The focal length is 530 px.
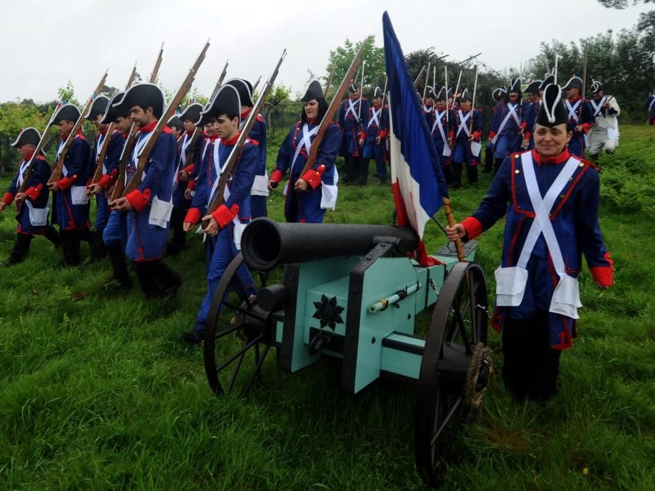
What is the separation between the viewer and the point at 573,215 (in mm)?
3127

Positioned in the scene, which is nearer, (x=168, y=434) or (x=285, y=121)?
(x=168, y=434)

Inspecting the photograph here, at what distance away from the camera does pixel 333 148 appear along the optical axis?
546cm

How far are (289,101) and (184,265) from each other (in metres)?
18.9

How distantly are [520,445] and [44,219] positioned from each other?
6.27m

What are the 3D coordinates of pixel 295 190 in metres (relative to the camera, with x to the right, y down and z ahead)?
(-0.33, -0.58, 5.52)

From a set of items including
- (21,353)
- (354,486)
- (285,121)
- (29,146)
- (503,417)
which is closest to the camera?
(354,486)

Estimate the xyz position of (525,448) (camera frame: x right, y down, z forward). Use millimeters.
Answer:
(1068, 1097, 2879)

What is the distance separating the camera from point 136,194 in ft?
15.5

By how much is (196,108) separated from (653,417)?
22.0ft

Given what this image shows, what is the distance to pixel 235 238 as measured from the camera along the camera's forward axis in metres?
4.38

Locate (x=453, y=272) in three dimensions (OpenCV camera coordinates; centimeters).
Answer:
(63, 14, 265)

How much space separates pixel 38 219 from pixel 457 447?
603 cm

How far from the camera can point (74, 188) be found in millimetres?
6772

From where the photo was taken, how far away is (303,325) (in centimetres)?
297

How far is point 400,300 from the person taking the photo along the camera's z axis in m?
3.09

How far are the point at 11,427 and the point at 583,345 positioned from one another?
3.99 metres

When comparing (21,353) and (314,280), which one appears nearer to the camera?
(314,280)

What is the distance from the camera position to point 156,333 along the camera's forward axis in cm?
439

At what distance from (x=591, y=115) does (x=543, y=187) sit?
29.1 feet

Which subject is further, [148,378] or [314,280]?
[148,378]

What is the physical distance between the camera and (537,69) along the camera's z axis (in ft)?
81.4

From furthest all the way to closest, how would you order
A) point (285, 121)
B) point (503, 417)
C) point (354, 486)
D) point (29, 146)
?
point (285, 121), point (29, 146), point (503, 417), point (354, 486)
